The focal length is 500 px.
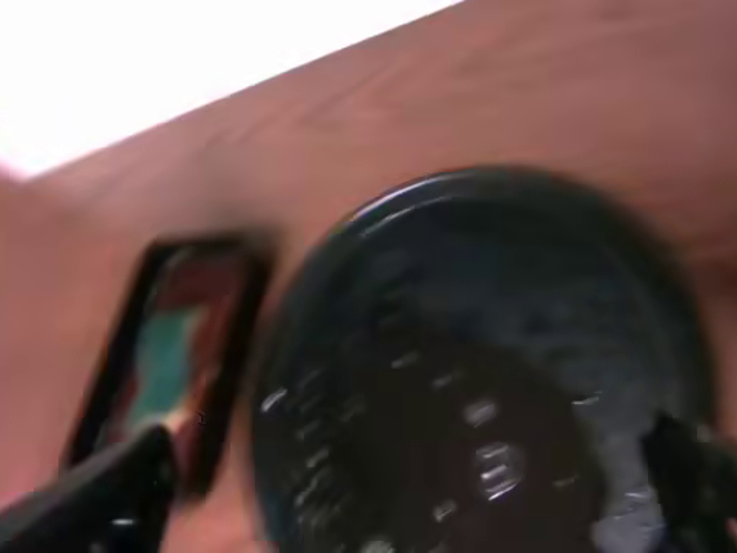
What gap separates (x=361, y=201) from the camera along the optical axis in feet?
1.650

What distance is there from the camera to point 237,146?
25.98 inches

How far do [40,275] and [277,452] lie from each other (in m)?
0.598

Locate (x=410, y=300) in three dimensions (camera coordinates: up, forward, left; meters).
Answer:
(-0.020, 0.419, -0.036)

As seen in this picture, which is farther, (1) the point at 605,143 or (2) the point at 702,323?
(1) the point at 605,143

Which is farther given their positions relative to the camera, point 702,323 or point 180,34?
point 180,34

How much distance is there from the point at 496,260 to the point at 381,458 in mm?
177

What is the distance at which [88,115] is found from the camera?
33.11 inches

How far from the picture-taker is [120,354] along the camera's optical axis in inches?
22.17

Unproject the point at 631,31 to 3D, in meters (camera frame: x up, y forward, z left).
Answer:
(0.211, 0.412, -0.227)

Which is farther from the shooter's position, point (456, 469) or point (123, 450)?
point (456, 469)

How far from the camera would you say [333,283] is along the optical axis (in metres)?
0.465

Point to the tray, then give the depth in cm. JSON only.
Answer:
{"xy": [479, 307], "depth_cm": 38.3}

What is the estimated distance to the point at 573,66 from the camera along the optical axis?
43.0cm

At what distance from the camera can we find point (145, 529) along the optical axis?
8.8 centimetres

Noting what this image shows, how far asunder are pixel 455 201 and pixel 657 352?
200mm

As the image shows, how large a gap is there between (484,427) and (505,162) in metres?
0.226

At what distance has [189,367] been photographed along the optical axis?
20.54 inches
